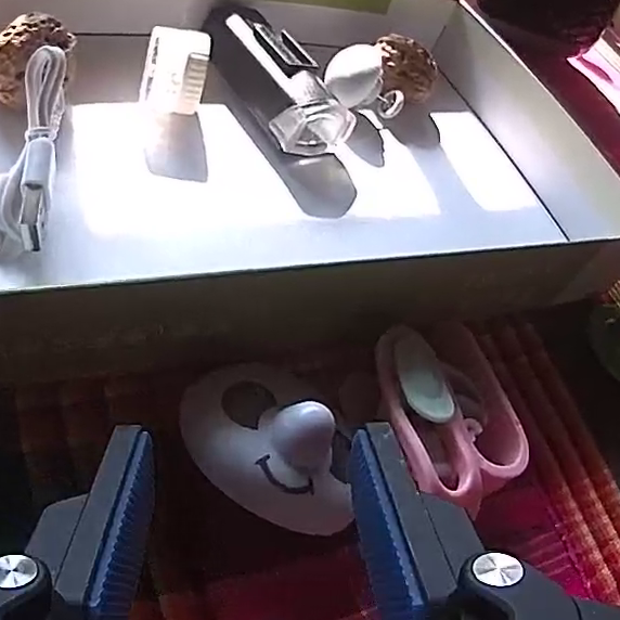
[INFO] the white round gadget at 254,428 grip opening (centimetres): 3
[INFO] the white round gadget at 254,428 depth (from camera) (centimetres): 13
